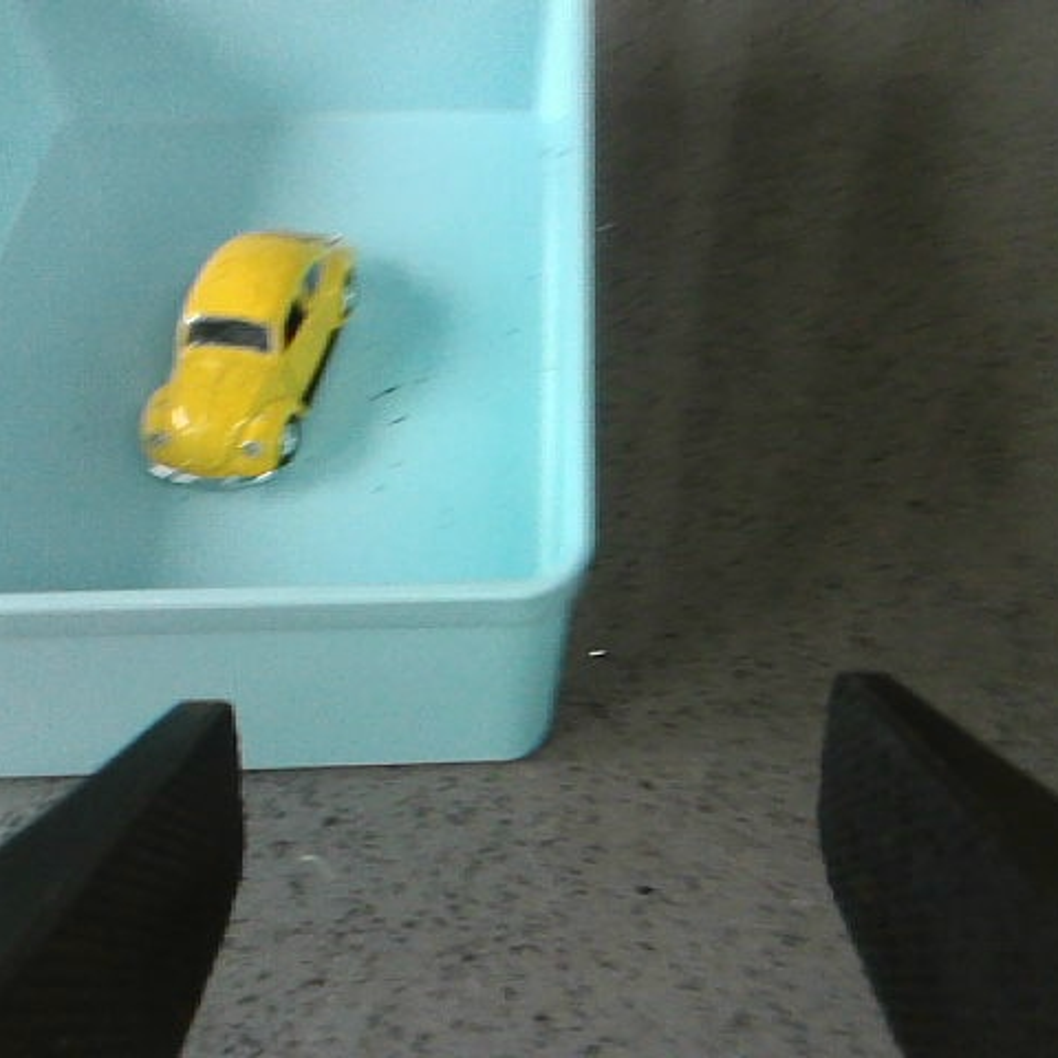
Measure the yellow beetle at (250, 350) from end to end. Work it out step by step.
True size ~ 9.2 cm
Opposite edges: (198, 479), (297, 234)
Size in pixels = sqrt((297 - 198)**2 + (479 - 234)**2) = 264 px
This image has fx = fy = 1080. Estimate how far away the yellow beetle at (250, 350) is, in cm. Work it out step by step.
Depth = focal length * true size / size in pixels = 1080 * 9.2 / 264 = 37.6 cm
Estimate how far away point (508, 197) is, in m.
0.447
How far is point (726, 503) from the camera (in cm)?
35.7
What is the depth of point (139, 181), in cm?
45.8
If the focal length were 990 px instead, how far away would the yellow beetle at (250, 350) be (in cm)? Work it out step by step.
Depth = focal length * true size / size in pixels = 990 * 9.2 / 264 = 34.5 cm
